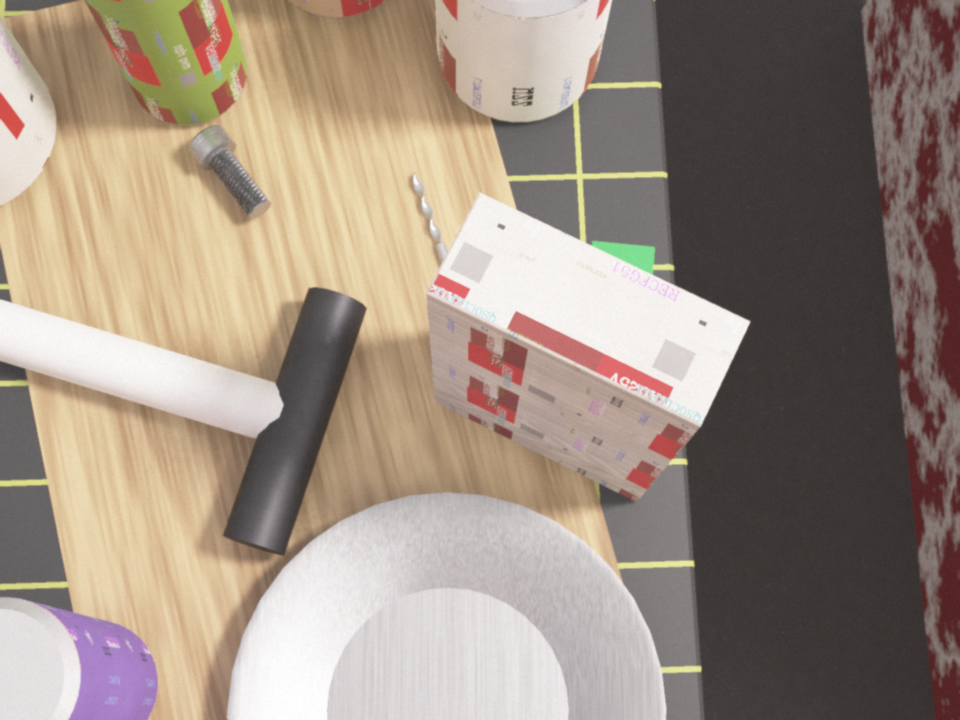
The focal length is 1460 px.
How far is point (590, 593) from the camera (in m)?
0.597
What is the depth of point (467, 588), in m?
0.607
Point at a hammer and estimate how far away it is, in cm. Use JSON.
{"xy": [216, 396], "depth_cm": 60.3}
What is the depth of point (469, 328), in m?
0.479
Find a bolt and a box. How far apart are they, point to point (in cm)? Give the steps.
Bolt: at (228, 168), depth: about 63.8 cm
Box: at (572, 348), depth: about 46.0 cm
Gap in the image plane: about 16.0 cm
Depth gap = 63.8 - 46.0 = 17.8 cm
Total distance = sqrt(gap in the image plane^2 + depth gap^2) = sqrt(16.0^2 + 17.8^2) = 23.9 cm
